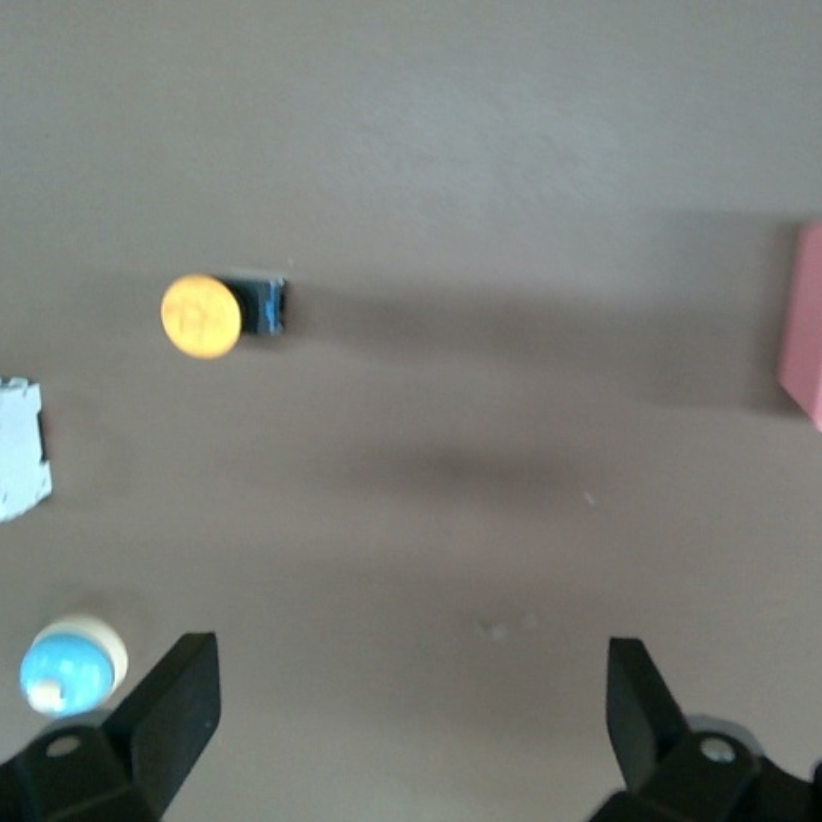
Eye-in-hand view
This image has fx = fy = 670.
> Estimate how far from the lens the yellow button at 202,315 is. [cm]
31.4 centimetres
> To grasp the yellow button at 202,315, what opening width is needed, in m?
0.038 metres
